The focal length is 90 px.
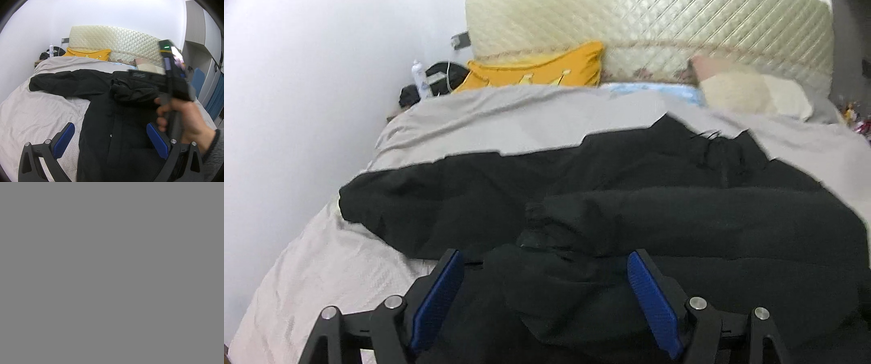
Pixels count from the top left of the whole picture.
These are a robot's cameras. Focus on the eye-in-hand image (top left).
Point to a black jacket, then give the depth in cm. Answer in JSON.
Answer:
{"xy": [114, 112], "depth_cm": 27.9}

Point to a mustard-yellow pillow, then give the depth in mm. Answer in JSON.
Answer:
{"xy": [89, 54], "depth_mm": 927}

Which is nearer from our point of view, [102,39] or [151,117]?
[151,117]

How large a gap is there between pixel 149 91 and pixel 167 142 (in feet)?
0.825

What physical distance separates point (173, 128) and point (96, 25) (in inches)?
50.11

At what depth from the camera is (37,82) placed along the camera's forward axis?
0.338m

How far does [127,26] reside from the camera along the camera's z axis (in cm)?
86.9

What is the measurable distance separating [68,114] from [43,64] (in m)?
0.684

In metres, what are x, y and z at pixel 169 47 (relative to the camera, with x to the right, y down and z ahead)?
(0.108, -0.093, 0.112)

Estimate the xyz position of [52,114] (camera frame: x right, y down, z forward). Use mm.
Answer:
(-221, 67, 270)

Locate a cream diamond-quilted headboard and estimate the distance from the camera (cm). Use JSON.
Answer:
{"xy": [119, 40], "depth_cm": 95.4}

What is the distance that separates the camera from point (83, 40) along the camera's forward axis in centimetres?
95.0

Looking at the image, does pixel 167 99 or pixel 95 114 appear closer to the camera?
pixel 167 99

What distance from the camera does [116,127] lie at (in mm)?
227

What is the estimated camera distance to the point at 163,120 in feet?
0.434

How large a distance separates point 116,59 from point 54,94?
953mm

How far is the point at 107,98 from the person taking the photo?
1.078ft

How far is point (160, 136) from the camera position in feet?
0.237

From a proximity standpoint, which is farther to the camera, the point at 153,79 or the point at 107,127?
the point at 107,127

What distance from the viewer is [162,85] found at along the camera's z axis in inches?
4.31
